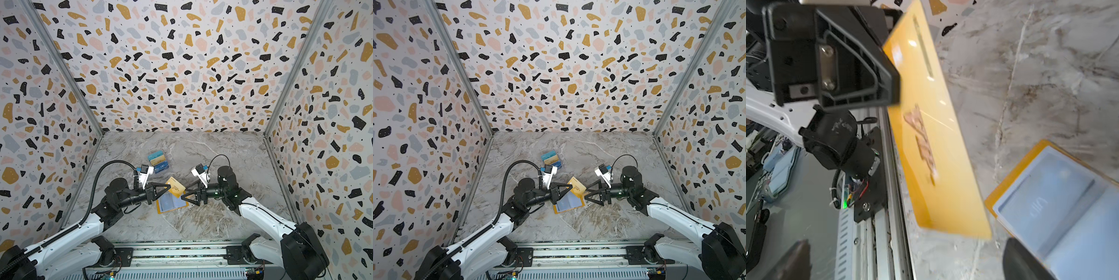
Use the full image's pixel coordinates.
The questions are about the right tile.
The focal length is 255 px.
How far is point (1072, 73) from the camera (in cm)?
33.9
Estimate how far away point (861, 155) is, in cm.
46.6
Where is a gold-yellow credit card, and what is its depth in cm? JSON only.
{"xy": [933, 125], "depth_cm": 10.2}
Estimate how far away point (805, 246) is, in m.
0.091
